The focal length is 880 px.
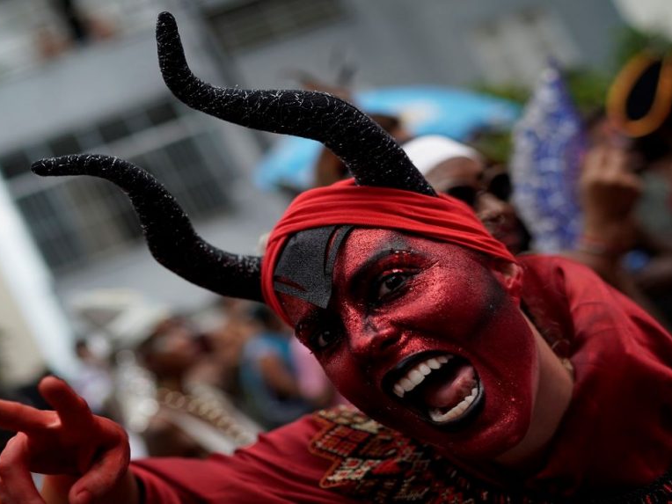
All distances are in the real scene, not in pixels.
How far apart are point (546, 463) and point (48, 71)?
13.6 metres

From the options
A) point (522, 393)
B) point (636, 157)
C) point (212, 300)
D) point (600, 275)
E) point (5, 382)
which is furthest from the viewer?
point (212, 300)

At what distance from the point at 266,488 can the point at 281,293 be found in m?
0.57

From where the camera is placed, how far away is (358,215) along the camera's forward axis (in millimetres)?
1941

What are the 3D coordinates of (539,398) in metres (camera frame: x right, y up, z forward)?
(0.46, -0.33, 2.00)

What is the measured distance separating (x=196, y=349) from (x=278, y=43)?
30.2ft

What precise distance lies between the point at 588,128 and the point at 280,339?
2.70m

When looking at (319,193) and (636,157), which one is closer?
(319,193)

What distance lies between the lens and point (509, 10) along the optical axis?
14017 mm

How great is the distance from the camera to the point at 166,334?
17.1ft

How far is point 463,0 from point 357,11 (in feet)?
5.52

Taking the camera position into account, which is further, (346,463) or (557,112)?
(557,112)

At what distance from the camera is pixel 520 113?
277 inches

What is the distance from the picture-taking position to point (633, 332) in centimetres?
214

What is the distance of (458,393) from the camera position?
1862 millimetres

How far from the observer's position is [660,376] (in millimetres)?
2052

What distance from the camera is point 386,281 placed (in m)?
1.90

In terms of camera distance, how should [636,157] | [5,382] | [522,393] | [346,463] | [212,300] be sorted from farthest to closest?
[212,300], [636,157], [5,382], [346,463], [522,393]

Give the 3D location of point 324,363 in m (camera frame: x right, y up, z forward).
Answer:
(-0.03, -0.25, 1.99)

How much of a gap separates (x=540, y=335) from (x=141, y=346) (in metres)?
3.53

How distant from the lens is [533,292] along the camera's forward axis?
7.43 ft

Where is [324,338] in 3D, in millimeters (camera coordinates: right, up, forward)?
(-27, -193, 1966)

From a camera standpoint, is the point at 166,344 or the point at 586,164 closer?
the point at 586,164
